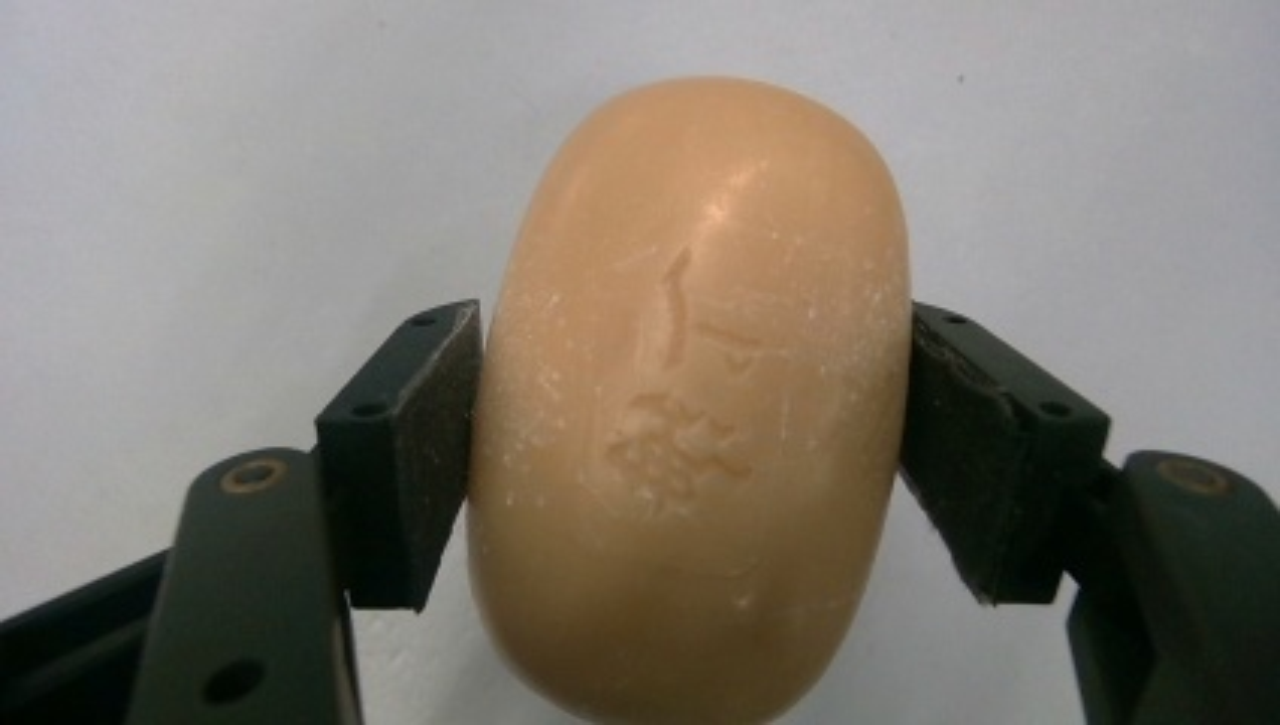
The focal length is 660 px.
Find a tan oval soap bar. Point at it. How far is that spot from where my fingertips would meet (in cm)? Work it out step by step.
Where the fingertips would meet: at (669, 334), depth ≈ 10.8 cm
Tan oval soap bar: at (695, 376), depth ≈ 7.6 cm
Forward = object depth − fingertip depth = 7.6 − 10.8 = -3.2 cm
Right of the fingertips ≈ 0.2 cm
Down from the fingertips ≈ 0.6 cm
Straight-line distance = √(forward² + right² + down²) = √((-3.2)² + 0.2² + 0.6²) = 3.3 cm
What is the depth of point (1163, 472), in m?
0.070
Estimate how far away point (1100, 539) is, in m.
0.070
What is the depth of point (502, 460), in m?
0.084
